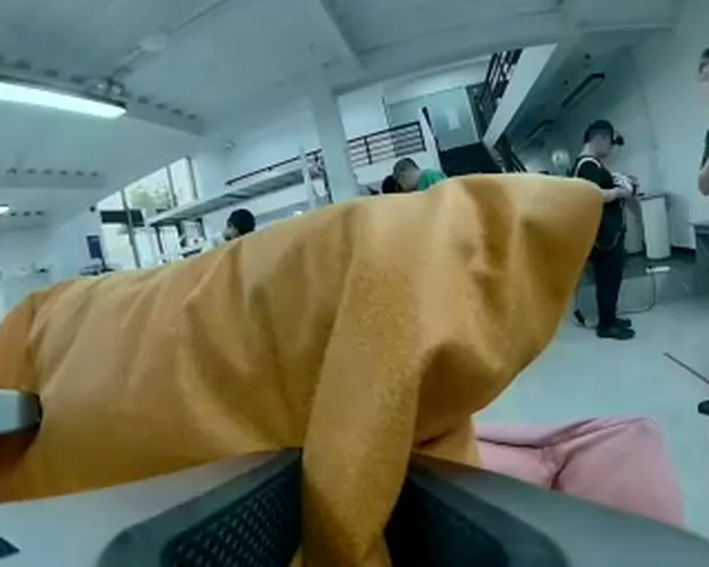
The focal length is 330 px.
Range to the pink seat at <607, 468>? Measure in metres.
0.277 metres.
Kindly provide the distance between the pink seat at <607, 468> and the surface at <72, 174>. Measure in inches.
207.8 inches.
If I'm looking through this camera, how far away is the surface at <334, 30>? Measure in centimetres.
212.6 centimetres.
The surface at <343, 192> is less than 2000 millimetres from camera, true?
No.
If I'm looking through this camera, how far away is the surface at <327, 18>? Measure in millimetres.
1964 millimetres.
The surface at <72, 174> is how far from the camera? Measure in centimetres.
344.0 centimetres.
